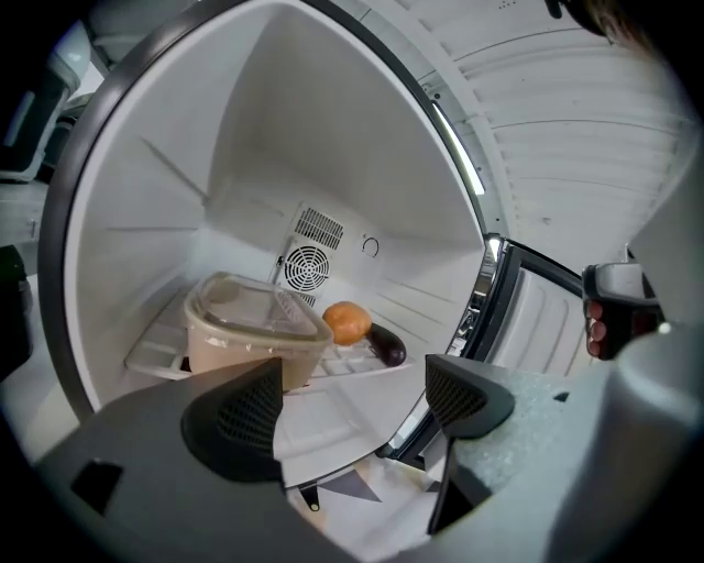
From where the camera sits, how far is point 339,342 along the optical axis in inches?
8.87

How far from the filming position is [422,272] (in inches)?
12.22

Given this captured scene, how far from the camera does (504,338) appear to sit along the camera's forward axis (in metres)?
0.193

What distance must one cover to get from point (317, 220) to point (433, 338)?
290 mm

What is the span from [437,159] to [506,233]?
3.521 m

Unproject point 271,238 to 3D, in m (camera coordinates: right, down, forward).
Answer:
(-0.128, -0.064, 0.236)

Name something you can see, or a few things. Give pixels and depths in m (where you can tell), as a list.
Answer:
- fan grille (306, 266): 0.275 m
- container (255, 330)
- white shelf (150, 354)
- orange fruit (348, 322): 0.225 m

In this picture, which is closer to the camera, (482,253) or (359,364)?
(359,364)

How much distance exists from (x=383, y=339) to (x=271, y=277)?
0.203 metres

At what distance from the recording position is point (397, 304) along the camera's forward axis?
1.098 feet

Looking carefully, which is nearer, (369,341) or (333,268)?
(369,341)

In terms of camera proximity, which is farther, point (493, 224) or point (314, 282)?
point (493, 224)

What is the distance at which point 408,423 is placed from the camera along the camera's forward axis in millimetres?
252

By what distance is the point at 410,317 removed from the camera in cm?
30.7

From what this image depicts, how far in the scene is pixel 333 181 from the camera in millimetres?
226

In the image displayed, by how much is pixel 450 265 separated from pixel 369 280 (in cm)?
17.6

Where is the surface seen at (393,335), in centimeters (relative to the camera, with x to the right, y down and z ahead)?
(6.2, 9.1, 25.2)

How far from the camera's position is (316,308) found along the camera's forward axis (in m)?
0.314
